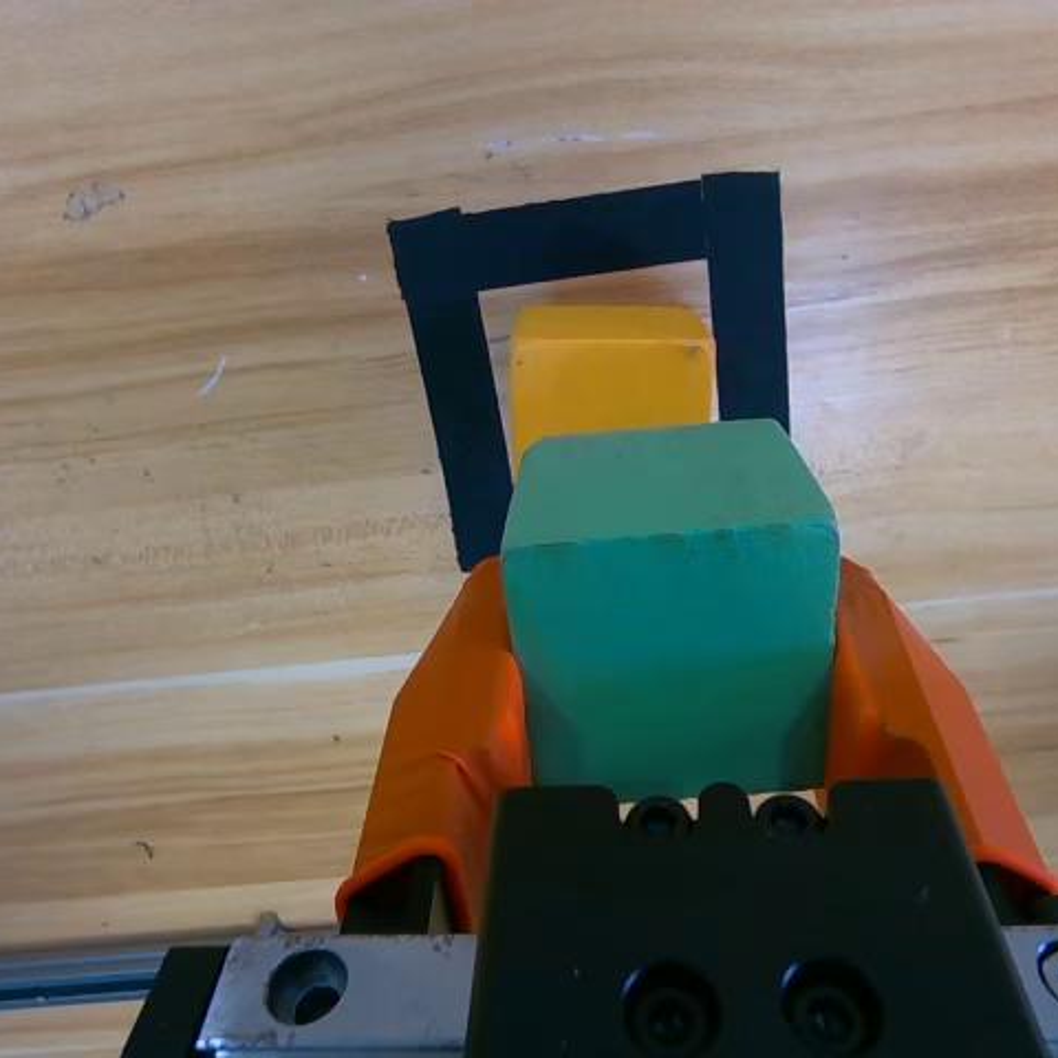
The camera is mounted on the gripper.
Q: the green cube, width
Answer in cm. Format: JSON
A: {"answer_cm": 4.2}
